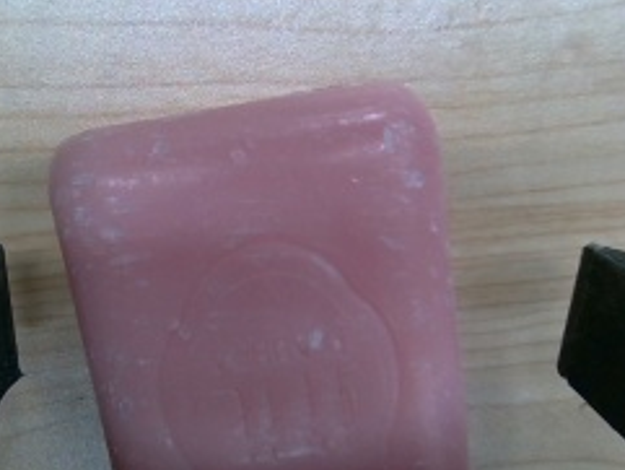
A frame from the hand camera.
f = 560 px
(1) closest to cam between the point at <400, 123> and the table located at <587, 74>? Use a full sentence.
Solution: Of the two, the point at <400, 123> and the table located at <587, 74>, the one nearest the camera is the point at <400, 123>.
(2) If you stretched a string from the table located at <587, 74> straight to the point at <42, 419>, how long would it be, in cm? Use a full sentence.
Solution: The vector from the table located at <587, 74> to the point at <42, 419> has a length of 11.9 cm.
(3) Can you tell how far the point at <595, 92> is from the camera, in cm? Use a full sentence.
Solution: The depth of the point at <595, 92> is 10.9 cm.
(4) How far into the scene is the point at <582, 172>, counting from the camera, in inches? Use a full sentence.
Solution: The range from the camera to the point at <582, 172> is 4.4 in.
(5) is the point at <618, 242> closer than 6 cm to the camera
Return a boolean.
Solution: False
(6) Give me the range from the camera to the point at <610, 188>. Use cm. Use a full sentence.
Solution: The point at <610, 188> lies at roughly 11.3 cm from the camera.
